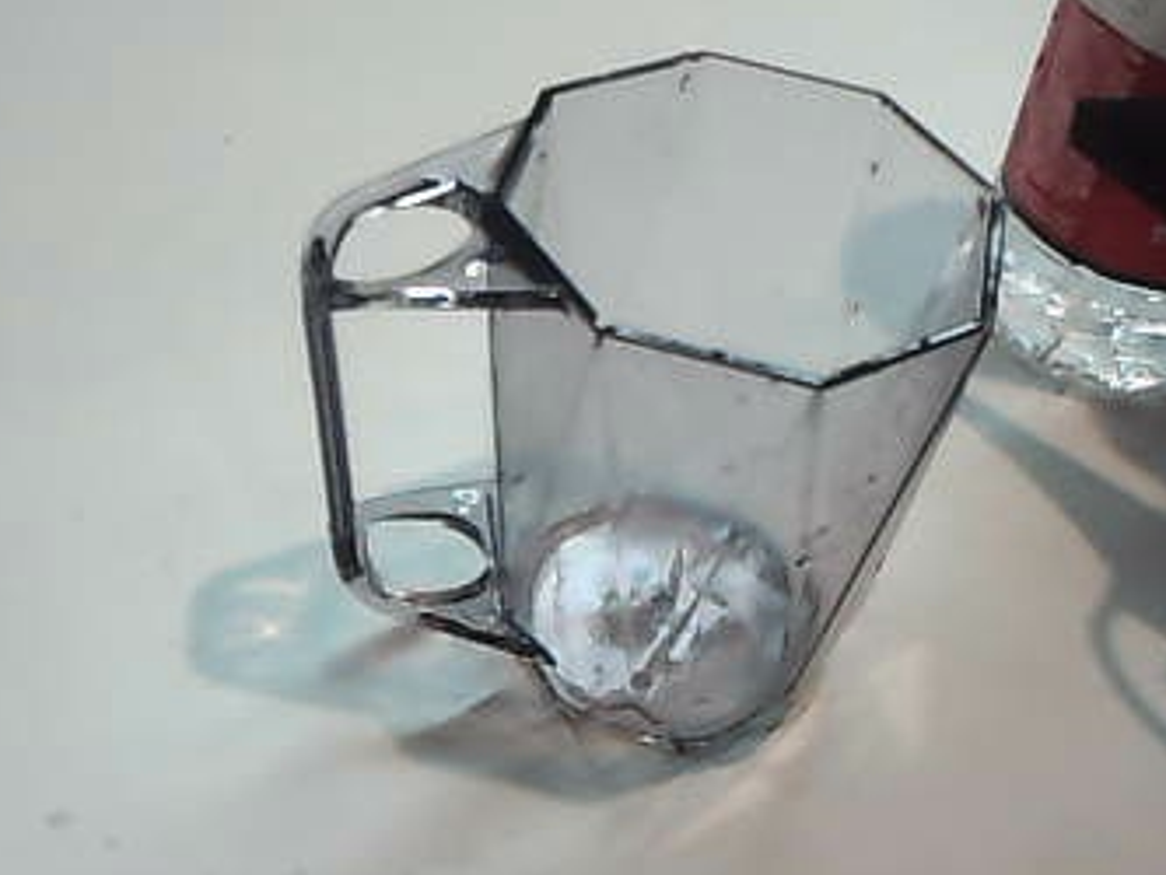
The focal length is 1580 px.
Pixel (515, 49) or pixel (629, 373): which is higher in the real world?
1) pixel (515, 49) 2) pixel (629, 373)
2
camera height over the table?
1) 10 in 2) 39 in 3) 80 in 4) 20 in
1
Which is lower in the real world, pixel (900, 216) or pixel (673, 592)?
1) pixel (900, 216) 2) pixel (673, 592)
2
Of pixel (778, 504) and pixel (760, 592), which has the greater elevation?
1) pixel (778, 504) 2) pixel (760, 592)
1
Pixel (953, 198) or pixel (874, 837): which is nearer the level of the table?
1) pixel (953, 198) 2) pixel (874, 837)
2
